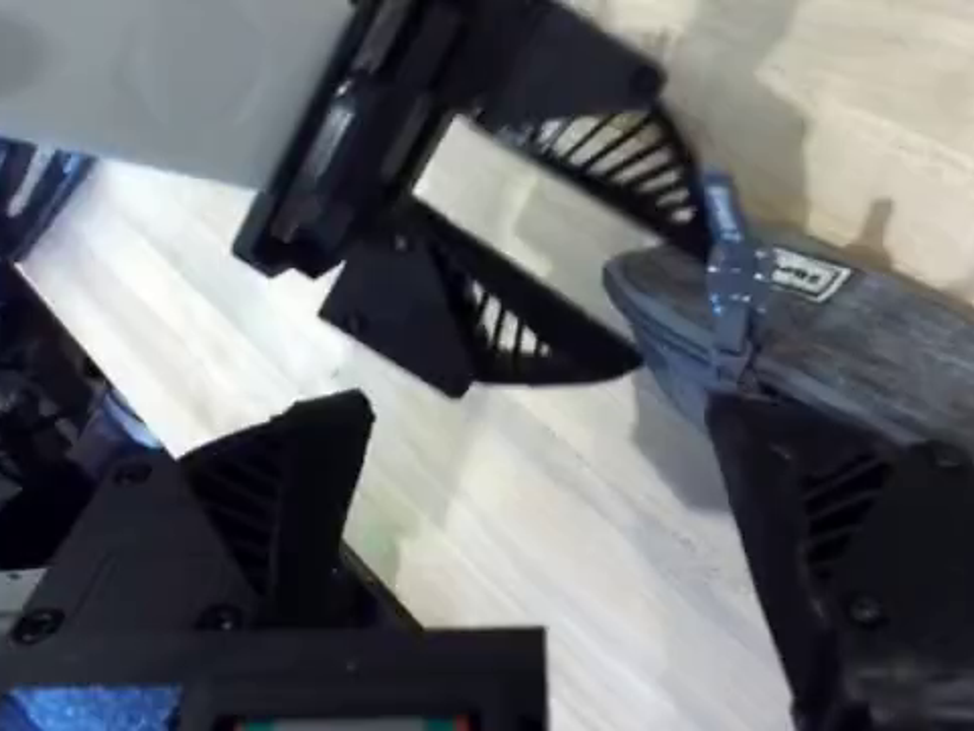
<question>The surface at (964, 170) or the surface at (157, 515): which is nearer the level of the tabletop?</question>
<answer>the surface at (964, 170)</answer>
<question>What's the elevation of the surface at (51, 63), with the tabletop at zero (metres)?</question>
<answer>0.226 m</answer>
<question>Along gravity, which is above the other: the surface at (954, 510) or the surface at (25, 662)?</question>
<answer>the surface at (25, 662)</answer>
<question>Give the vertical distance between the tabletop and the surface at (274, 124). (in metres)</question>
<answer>0.175 m</answer>
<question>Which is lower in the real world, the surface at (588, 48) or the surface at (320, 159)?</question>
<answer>the surface at (588, 48)</answer>
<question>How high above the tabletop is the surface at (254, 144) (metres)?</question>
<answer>0.178 m</answer>
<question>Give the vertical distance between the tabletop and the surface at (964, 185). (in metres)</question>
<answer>0.000 m</answer>
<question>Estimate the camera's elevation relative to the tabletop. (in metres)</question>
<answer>0.293 m</answer>
